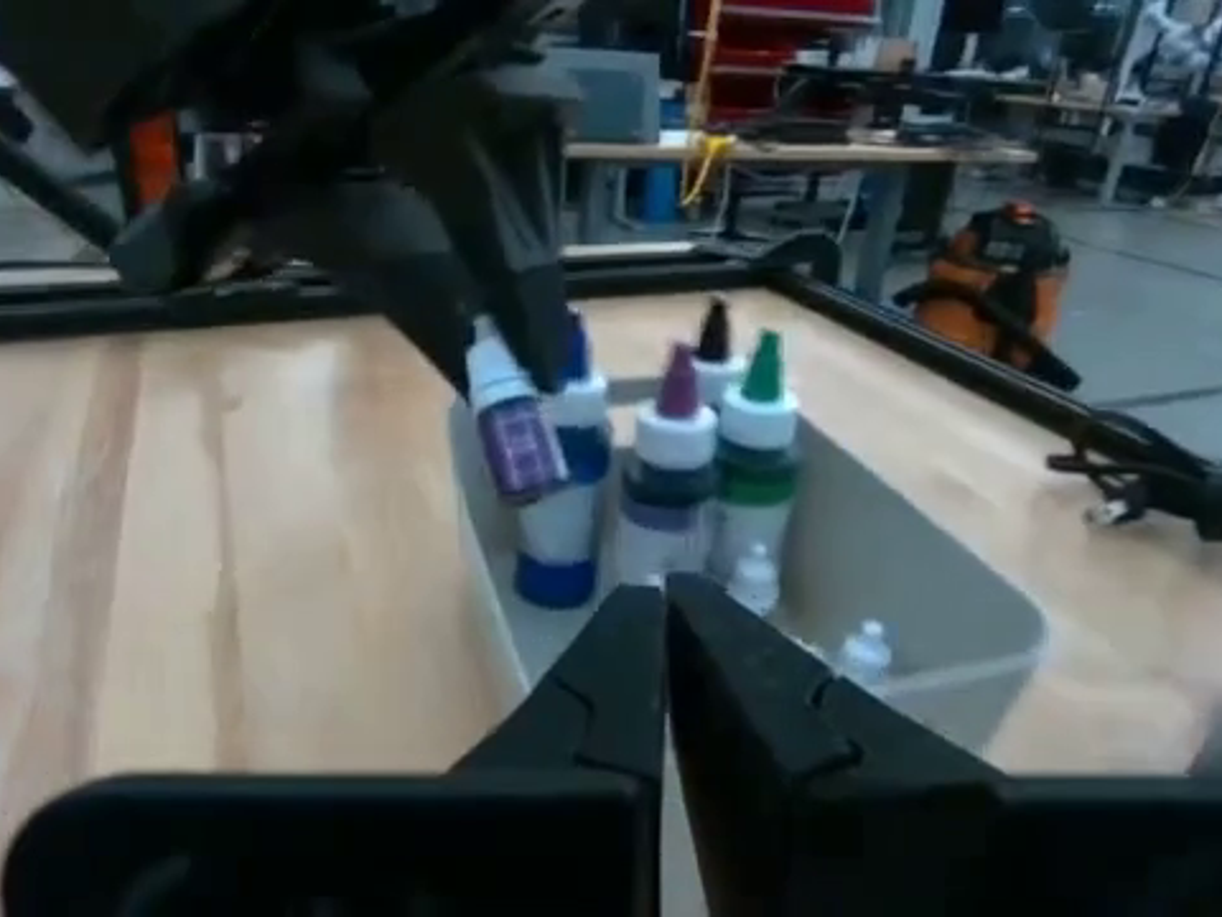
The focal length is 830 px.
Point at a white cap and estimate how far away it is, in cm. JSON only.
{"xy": [757, 421], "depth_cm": 28.5}
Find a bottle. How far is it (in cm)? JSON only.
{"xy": [512, 429], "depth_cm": 20.5}
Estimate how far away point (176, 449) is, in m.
0.444
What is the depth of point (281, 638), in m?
0.317
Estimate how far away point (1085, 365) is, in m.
3.012
